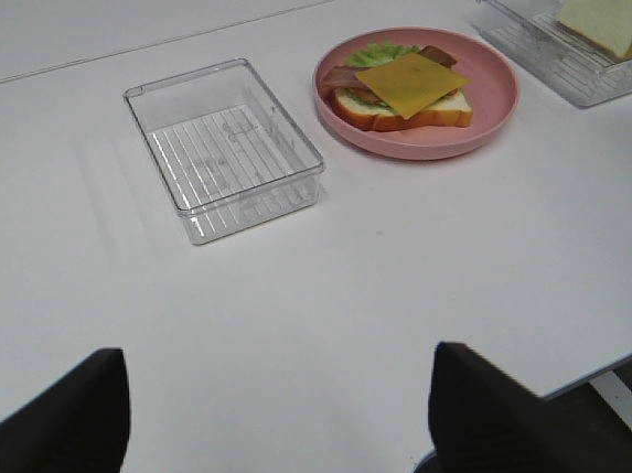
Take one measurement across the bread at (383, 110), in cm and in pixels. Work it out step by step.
Actual span ≈ 13.7 cm
Opposite edges: (333, 109), (472, 112)
Apparent span = √((472 − 333)² + (112 − 109)²) = 139 px
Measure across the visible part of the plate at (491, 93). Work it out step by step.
Actual span ≈ 20.5 cm
Opposite edges: (313, 93), (518, 93)
Apparent span = 518 − 313 = 205 px
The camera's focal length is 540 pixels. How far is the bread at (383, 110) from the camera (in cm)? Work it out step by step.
Depth = focal length × actual span / apparent span = 540 × 13.7 / 139 = 53.2 cm
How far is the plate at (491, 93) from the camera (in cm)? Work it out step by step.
Depth = focal length × actual span / apparent span = 540 × 20.5 / 205 = 54.0 cm
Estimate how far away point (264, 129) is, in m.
0.57
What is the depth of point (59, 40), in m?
0.70
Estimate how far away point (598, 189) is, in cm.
49.9
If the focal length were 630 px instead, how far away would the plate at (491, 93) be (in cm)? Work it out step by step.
Depth = focal length × actual span / apparent span = 630 × 20.5 / 205 = 63.0 cm
